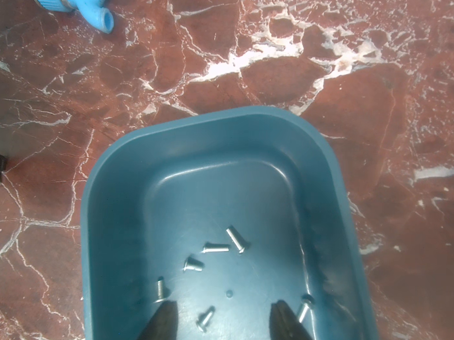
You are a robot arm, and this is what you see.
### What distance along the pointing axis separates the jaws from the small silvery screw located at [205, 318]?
6 centimeters

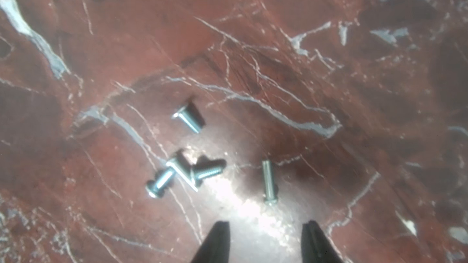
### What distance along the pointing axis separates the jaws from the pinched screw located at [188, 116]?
4 centimeters

